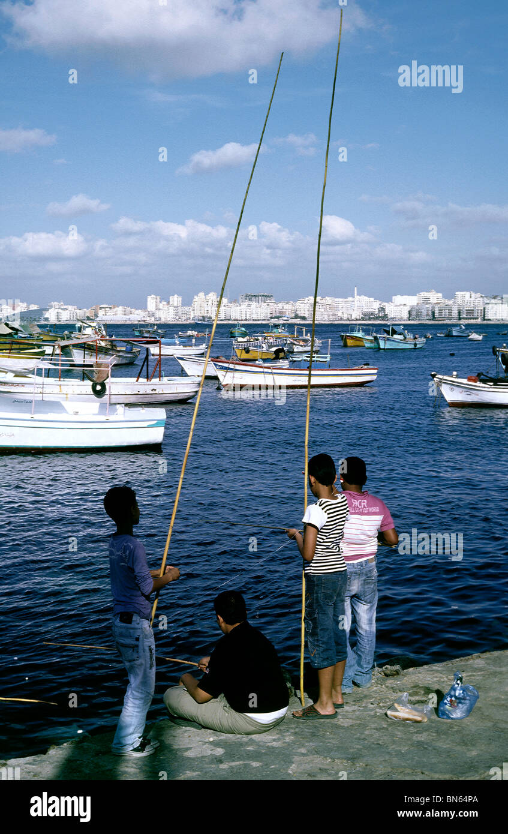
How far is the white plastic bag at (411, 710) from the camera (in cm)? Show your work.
Edges: (393, 702), (426, 721)
Physical span ≈ 30.3 cm
Apparent span = √((426 - 393)² + (721 - 702)²) = 38 px
Focal length ≈ 630 px
Depth = focal length · physical span / apparent span = 630 · 30.3 / 38 = 502.3 cm
